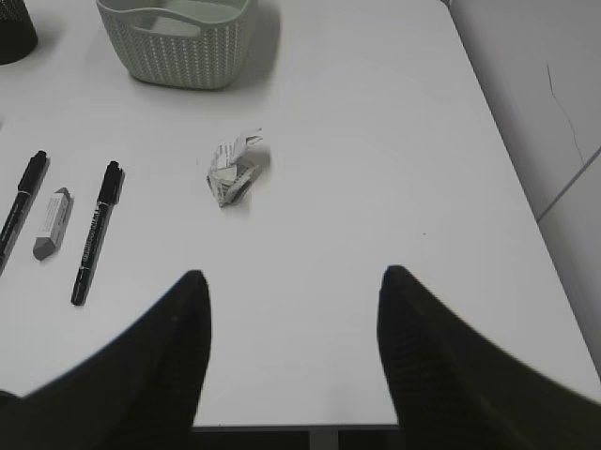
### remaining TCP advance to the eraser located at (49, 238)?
I'd say 22.5 centimetres.

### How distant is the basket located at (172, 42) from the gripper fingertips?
Close to 39.2 centimetres.

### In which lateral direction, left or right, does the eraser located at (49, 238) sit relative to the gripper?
The eraser located at (49, 238)? left.

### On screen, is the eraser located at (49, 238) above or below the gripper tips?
The eraser located at (49, 238) appears above the gripper tips in the picture.

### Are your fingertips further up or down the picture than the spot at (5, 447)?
The fingertips are further up in the picture.

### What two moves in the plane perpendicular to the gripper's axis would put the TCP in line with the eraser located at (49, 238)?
Move the gripper 18.9 centimetres left and 9.8 centimetres down.

